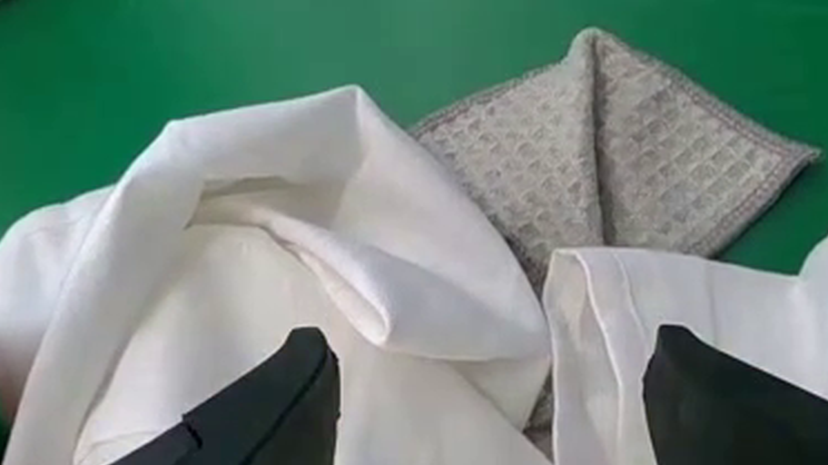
What left-right shift would put the TCP in line with the grey plaid towel seen at x=617, y=145 (cm)? A rough figure will do. Don't use digits.
right five centimetres

Determine if the end effector, advanced 30 centimetres along its pointing direction, would still be short of the grey plaid towel seen at x=617, y=145. Yes or no?
no

